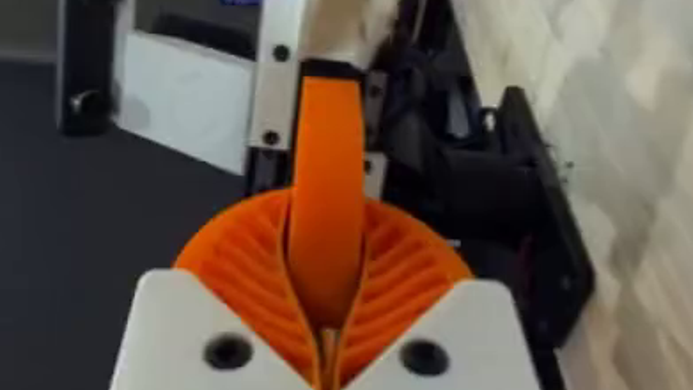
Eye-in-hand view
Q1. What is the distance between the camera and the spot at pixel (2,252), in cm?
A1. 223.8 cm from the camera.

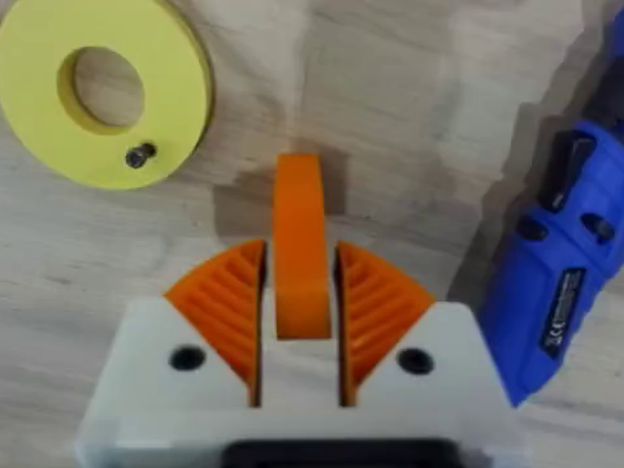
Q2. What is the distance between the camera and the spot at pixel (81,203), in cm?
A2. 23.6 cm from the camera.

